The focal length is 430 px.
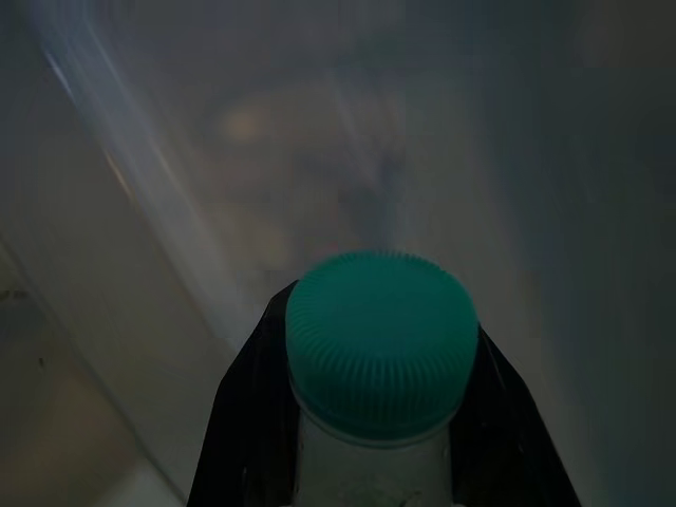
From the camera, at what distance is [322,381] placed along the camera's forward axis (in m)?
0.063

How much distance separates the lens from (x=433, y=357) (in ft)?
0.208

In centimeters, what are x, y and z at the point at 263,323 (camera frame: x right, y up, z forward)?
(-1.4, -1.3, 8.0)

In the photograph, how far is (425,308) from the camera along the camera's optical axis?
0.226 feet

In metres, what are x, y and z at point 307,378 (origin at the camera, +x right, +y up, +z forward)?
(-0.005, -0.019, 0.065)

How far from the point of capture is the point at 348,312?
0.224 feet

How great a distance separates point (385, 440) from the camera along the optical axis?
2.48 inches

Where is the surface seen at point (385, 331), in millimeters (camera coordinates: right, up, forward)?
(7, -12, 65)

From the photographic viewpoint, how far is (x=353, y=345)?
0.064 meters

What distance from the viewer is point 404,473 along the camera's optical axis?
0.069m

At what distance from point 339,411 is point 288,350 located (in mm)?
12

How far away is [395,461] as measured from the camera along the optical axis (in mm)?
68

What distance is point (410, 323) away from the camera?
0.067 m
